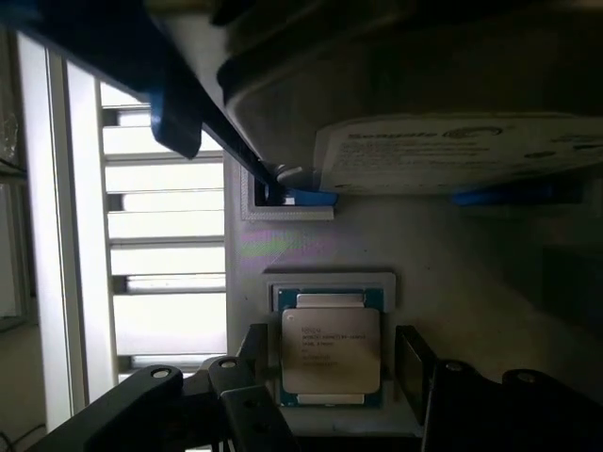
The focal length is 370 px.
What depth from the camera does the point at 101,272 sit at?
179 millimetres

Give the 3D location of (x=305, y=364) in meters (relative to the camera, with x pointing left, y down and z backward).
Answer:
(-0.002, 0.057, -0.158)

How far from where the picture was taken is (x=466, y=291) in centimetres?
16.7

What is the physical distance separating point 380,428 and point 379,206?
0.104m

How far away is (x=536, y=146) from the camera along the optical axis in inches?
2.48

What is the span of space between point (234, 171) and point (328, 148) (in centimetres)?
11.1

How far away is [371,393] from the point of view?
0.521ft

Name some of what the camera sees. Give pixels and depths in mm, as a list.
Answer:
- cpu [331, 352]: 157 mm
- upright silver hard drive [452, 142]: 60 mm

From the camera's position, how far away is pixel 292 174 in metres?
0.094

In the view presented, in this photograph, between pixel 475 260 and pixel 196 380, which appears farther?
pixel 475 260

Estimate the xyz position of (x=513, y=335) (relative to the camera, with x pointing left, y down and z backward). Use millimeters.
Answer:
(-97, 48, -168)

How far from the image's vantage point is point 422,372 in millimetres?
113

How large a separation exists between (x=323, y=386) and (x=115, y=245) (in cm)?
11.8

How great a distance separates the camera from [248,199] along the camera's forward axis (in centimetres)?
12.9

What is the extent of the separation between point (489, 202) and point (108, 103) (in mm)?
177

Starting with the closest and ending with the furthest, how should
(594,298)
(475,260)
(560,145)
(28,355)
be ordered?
(560,145), (594,298), (475,260), (28,355)

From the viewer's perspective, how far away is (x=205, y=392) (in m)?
0.098

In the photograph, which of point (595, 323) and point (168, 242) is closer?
point (595, 323)
